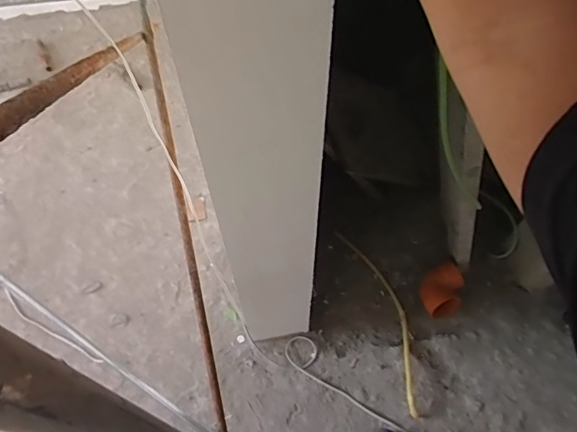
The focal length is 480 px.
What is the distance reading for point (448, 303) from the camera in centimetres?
175.7

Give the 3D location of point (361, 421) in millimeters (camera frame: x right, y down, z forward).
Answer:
(241, 674, 1574)

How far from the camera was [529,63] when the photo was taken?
24.7cm

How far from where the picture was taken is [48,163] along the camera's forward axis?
6.929ft

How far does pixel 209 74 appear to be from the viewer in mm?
598

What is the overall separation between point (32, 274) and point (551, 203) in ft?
6.538

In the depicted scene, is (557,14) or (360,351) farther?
(360,351)

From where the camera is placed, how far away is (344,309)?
5.853 feet

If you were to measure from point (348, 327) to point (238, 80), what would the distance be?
131.4 centimetres

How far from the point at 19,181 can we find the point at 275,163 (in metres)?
1.753

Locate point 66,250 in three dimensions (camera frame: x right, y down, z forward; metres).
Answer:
(-0.889, 0.136, 1.919)

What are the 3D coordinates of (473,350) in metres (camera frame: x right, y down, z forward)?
(0.655, 0.476, 1.696)

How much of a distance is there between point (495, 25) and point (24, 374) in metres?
0.297

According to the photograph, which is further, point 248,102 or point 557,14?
point 248,102

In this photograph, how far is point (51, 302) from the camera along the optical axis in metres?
1.802

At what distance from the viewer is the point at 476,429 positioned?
1543 mm

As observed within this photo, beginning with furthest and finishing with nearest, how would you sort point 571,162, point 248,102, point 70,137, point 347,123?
point 70,137, point 347,123, point 248,102, point 571,162

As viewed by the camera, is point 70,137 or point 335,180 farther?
point 70,137

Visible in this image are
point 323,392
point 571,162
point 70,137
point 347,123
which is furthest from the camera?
point 70,137

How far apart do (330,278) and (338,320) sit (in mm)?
166

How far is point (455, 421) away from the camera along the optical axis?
61.56 inches

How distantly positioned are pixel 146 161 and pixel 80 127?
1.154ft

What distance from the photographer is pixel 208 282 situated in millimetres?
1803
